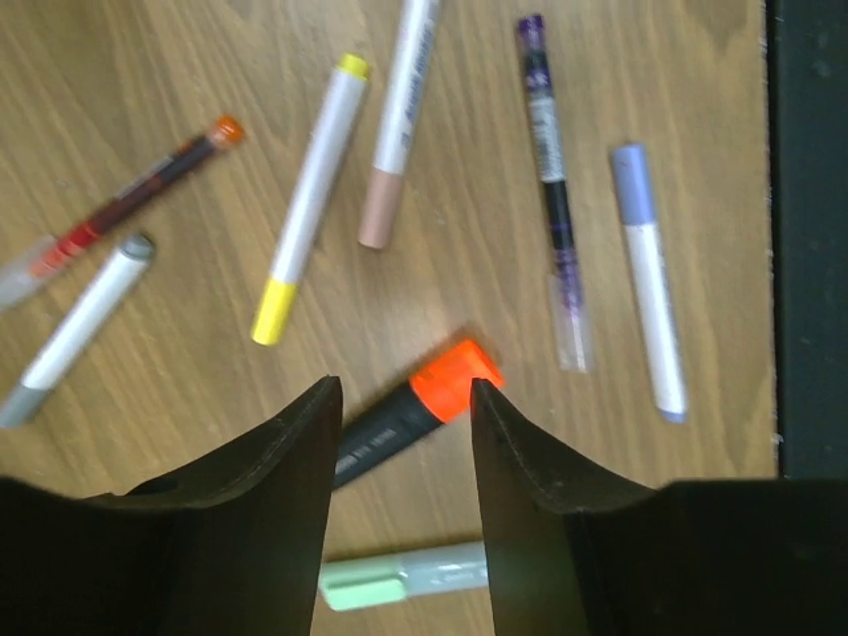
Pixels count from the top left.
[request] the yellow marker, width
[reply] 1.3 cm
[request] Quick question, how long is the yellow marker?
[reply] 12.3 cm
[request] Can you tell how far the yellow marker is from the camera?
[reply] 19.4 cm
